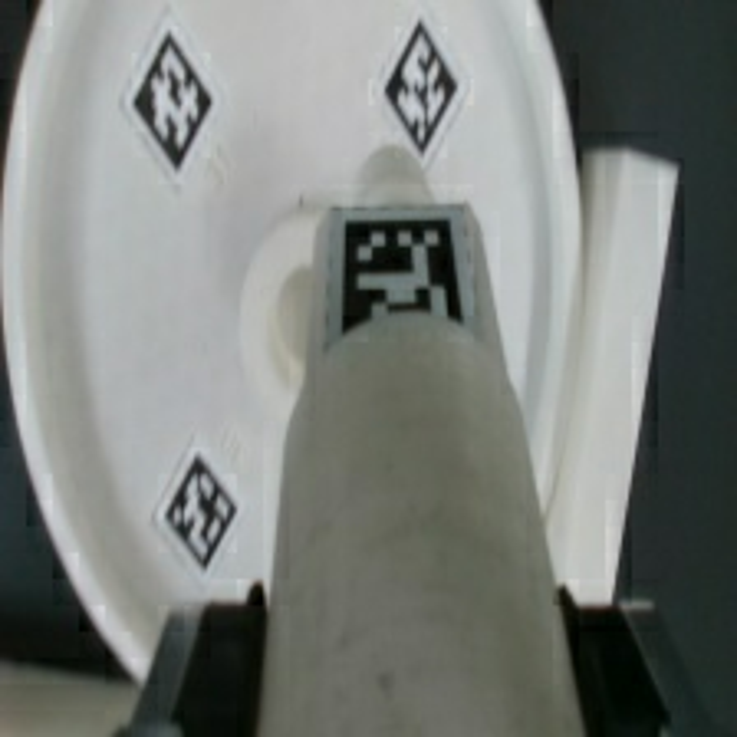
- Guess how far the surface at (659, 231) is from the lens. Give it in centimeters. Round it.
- 18 cm
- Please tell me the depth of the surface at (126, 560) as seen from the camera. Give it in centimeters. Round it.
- 20 cm
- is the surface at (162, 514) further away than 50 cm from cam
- no
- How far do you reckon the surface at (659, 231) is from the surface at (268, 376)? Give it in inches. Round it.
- 5 in
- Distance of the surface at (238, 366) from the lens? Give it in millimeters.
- 194 mm
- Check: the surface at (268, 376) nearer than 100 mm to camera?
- no
